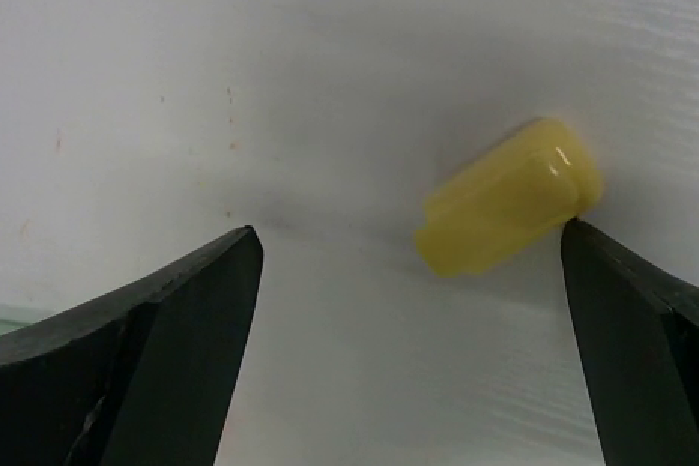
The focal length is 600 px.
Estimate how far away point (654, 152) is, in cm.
14.2
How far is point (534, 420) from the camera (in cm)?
16.8
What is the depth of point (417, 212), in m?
0.16
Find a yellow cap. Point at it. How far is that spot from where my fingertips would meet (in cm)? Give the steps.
Where the fingertips would meet: pixel (410, 239), depth: about 14.9 cm
Yellow cap: pixel (537, 179), depth: about 13.9 cm
Forward = object depth - fingertip depth = 13.9 - 14.9 = -1.0 cm
Right of the fingertips: about 3.0 cm
Down from the fingertips: about -1.5 cm
Total distance = sqrt(forward^2 + right^2 + down^2) = sqrt((-1.0)^2 + 3.0^2 + (-1.5)^2) = 3.5 cm
